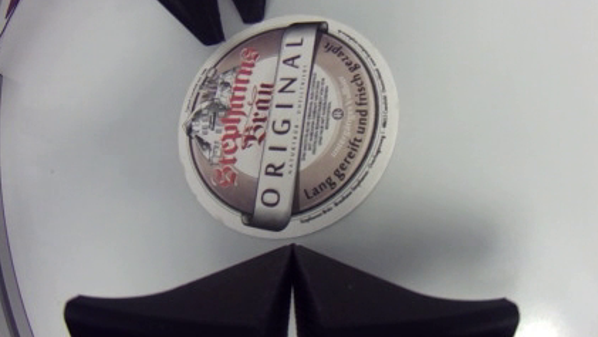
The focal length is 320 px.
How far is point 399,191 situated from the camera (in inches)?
4.69

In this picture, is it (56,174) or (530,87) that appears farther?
(56,174)

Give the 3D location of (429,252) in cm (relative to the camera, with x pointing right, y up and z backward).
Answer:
(4.9, -3.1, -11.2)

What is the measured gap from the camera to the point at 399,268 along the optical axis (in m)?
0.11

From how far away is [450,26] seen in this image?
123 mm

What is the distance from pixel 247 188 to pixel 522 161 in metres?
0.12

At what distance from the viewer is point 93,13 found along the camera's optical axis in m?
0.22

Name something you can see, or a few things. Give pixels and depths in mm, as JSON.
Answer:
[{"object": "coaster", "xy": [287, 120], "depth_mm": 139}]

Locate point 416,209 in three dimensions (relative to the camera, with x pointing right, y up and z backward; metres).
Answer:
(0.044, -0.016, -0.116)

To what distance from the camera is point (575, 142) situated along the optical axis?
0.320 ft

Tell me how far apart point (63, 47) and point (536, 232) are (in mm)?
367

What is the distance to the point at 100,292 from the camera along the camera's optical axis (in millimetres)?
160

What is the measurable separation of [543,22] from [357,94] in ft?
0.33

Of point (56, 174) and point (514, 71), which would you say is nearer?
point (514, 71)

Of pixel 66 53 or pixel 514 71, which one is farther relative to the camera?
pixel 66 53

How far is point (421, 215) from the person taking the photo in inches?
4.54

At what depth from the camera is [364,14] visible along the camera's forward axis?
0.448 feet

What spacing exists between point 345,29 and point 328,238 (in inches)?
3.66
